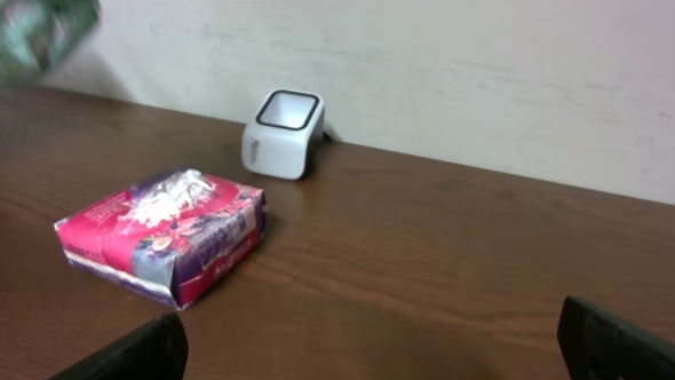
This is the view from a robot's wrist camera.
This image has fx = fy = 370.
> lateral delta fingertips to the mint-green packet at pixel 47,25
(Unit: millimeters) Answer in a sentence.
I need to move sideways to line up with the mint-green packet at pixel 47,25, and the move is 192 millimetres left.
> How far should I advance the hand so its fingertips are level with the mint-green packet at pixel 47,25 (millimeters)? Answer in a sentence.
The gripper's remaining advance to be level with the mint-green packet at pixel 47,25 is 174 millimetres.
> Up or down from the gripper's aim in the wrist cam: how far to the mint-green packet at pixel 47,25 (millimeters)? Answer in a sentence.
Relative to where the jaws point in the wrist view, the mint-green packet at pixel 47,25 is 76 millimetres up.
